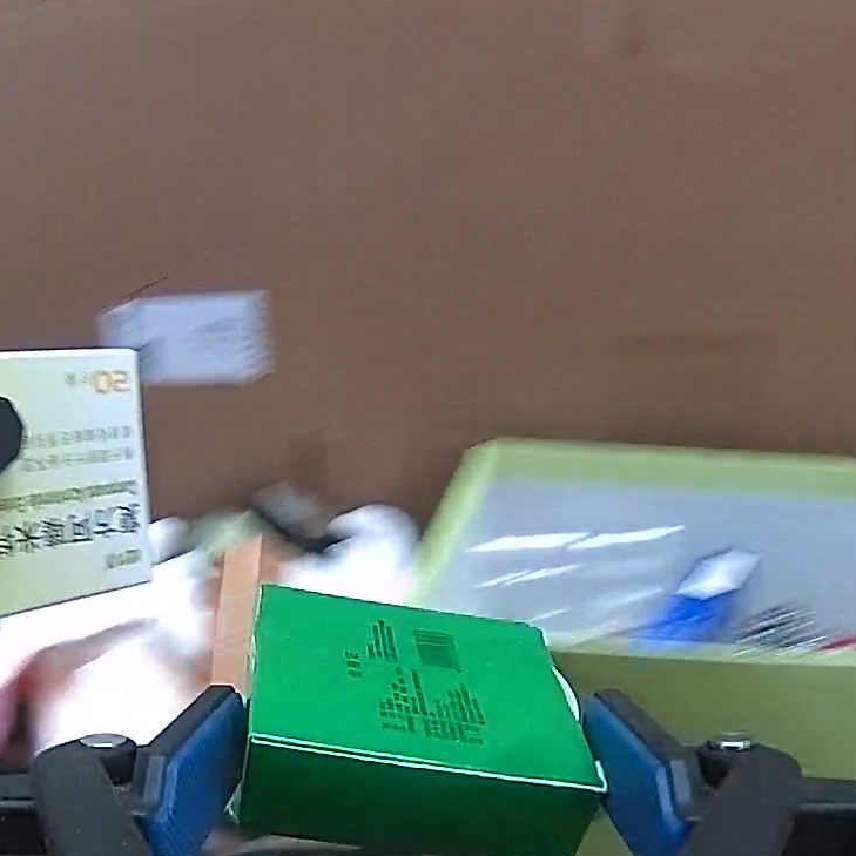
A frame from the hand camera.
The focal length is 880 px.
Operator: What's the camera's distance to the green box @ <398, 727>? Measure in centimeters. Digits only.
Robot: 12
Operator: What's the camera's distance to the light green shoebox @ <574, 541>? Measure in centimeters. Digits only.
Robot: 39
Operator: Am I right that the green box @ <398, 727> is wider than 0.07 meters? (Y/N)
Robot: N.
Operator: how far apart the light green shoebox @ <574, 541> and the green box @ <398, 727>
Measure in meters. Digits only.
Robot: 0.28
